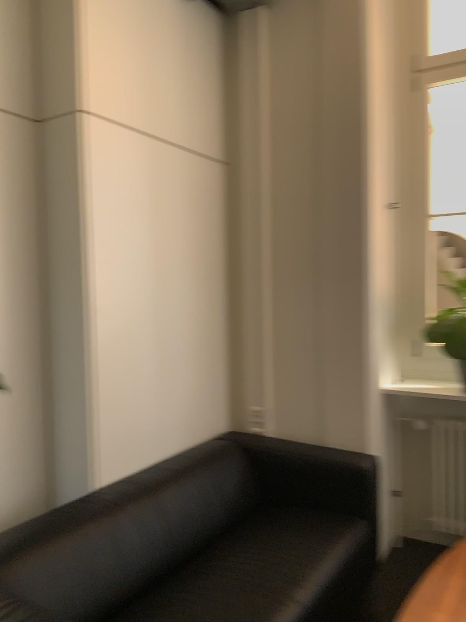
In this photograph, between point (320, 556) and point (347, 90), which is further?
point (347, 90)

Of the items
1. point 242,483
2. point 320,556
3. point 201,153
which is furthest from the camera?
point 201,153

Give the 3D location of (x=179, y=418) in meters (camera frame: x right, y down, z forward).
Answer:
(-0.27, 0.54, 2.56)

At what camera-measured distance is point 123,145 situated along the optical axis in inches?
87.3

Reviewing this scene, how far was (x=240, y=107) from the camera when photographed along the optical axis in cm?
287

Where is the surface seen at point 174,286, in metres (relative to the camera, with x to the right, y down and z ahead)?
(-0.29, -0.11, 2.53)

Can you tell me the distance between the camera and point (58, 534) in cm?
168

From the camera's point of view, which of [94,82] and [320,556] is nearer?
[320,556]

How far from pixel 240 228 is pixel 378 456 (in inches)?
55.6

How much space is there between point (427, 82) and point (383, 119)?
443mm

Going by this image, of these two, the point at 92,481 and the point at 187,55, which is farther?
the point at 187,55

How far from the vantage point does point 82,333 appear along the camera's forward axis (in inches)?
81.2

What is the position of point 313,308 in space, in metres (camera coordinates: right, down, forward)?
(0.42, 0.00, 2.74)

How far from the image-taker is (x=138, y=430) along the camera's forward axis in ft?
7.56

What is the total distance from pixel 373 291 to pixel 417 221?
2.18 feet

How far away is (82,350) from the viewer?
6.77 feet

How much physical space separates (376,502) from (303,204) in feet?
4.97

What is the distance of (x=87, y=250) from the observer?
206 centimetres

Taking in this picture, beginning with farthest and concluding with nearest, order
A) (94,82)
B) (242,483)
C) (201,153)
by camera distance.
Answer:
1. (201,153)
2. (242,483)
3. (94,82)

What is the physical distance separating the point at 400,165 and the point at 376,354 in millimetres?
1136

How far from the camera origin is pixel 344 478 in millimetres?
2340

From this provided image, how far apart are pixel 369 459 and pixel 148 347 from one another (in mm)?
1127

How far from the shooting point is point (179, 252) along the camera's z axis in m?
2.56
